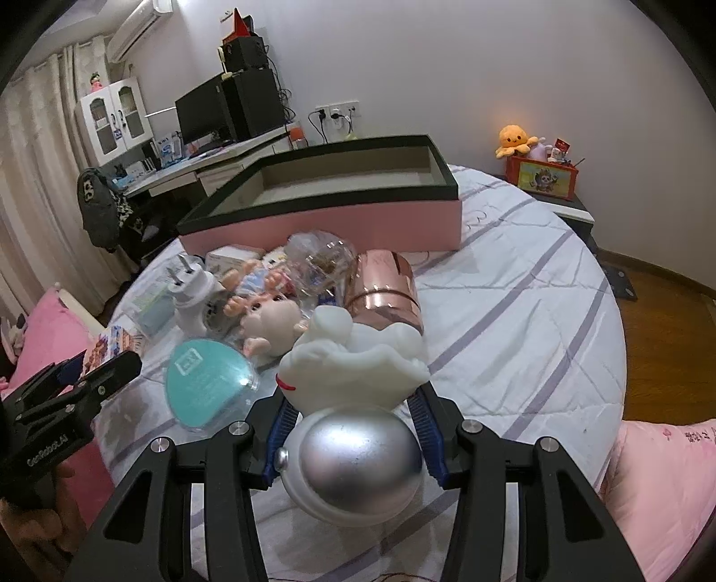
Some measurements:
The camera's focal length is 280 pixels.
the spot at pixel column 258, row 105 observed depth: 103.5 centimetres
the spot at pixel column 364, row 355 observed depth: 8.3 centimetres
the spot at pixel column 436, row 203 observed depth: 19.6 centimetres
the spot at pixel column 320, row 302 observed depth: 17.9 centimetres
